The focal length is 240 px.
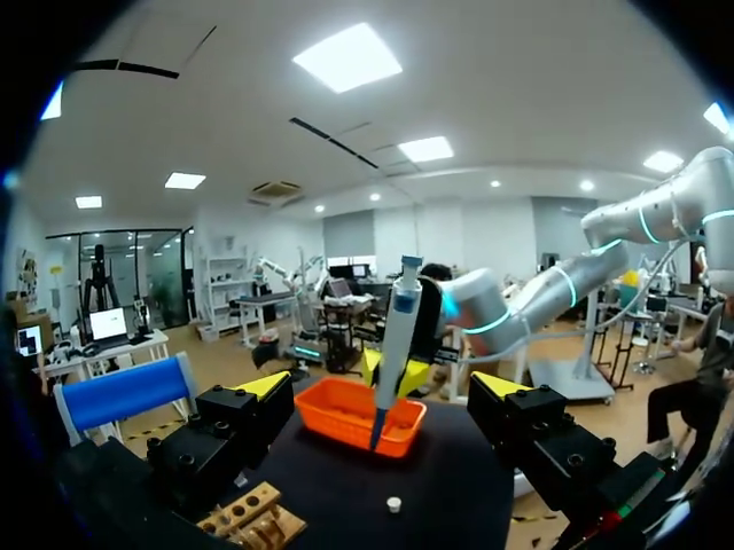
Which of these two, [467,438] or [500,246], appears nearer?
[467,438]

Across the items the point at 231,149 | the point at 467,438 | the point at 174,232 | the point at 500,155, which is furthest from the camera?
the point at 174,232

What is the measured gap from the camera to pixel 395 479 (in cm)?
36.0

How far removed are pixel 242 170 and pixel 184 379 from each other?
11.278 feet

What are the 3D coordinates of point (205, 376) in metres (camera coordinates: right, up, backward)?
(-2.012, -1.042, -2.172)

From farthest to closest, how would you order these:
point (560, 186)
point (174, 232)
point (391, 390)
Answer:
point (174, 232)
point (560, 186)
point (391, 390)

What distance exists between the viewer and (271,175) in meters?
3.164

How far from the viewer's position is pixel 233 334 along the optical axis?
3.919 m

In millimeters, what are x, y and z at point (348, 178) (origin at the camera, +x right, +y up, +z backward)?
(-510, 1805, -3735)

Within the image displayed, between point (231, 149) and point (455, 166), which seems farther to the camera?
point (455, 166)

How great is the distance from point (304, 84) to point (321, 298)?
263.2 centimetres

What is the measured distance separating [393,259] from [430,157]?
298.8 centimetres

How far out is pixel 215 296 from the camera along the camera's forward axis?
3.872 m

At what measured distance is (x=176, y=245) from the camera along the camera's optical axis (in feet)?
13.757

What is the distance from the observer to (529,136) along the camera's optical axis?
2.058 meters

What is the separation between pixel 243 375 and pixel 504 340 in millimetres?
2768

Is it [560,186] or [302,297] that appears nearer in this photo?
[302,297]

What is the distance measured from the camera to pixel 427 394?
202.9 centimetres

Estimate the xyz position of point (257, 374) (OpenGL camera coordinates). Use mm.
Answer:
(-1388, -998, -2417)

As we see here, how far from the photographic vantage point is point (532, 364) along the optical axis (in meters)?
2.080

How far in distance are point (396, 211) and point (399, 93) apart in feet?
12.808

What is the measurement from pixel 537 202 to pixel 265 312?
6284mm

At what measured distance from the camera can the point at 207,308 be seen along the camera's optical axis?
375.1 centimetres
